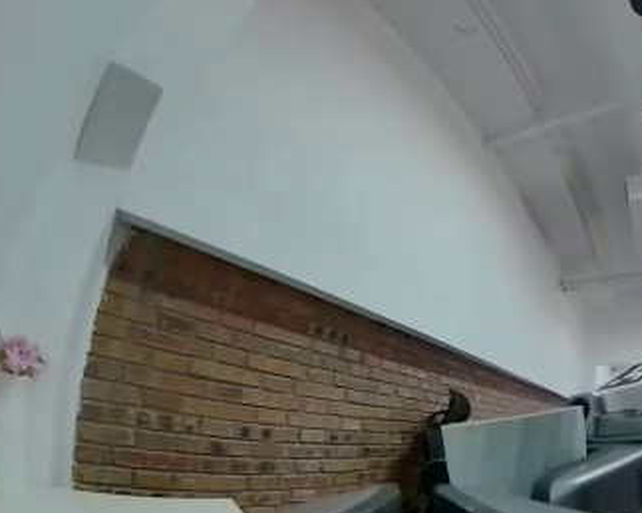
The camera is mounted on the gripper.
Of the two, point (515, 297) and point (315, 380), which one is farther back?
point (515, 297)
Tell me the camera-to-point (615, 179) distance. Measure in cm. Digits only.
195
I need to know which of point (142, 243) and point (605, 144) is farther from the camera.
point (605, 144)
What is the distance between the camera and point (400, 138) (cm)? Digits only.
147
